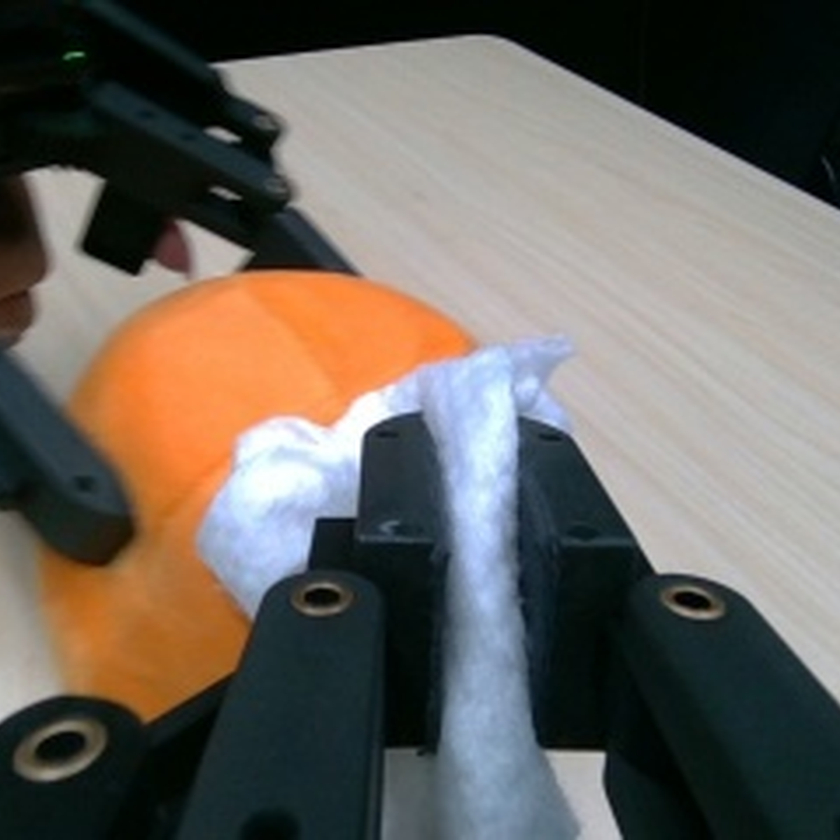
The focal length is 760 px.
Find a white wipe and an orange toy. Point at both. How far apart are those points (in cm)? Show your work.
White wipe: at (295, 477), depth ≈ 9.6 cm
Orange toy: at (264, 344), depth ≈ 14.1 cm
Offset in the image plane ≈ 2.4 cm
Depth offset = 14.1 - 9.6 = 4.5 cm
Straight-line distance = sqrt(offset in the image plane^2 + depth offset^2) = sqrt(2.4^2 + 4.5^2) = 5.1 cm
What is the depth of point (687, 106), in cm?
160.9
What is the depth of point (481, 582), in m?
0.083
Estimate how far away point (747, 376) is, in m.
0.352
